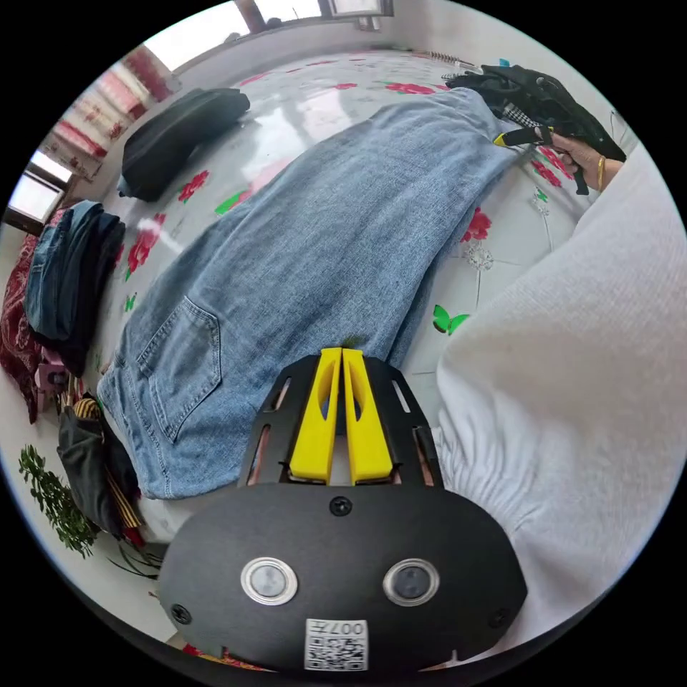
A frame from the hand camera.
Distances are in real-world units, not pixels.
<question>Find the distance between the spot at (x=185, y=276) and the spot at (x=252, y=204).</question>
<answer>My estimate is 12.4 centimetres.</answer>
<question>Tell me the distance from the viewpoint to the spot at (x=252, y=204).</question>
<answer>20.3 centimetres, roughly.</answer>
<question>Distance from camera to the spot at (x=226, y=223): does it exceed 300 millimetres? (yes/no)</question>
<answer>no</answer>
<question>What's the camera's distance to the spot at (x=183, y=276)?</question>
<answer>Depth: 20.3 centimetres.</answer>
